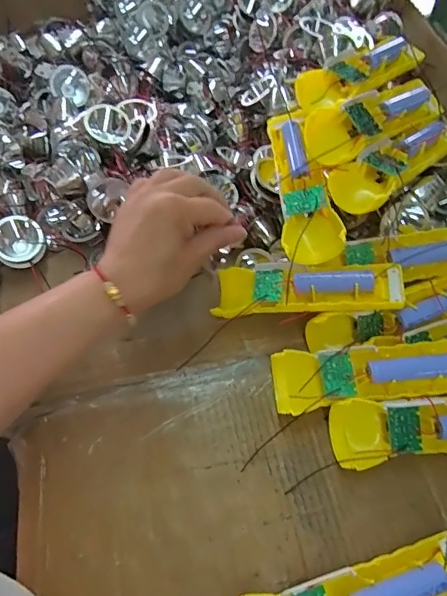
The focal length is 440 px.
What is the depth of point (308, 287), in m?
0.36
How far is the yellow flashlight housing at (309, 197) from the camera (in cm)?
40.2
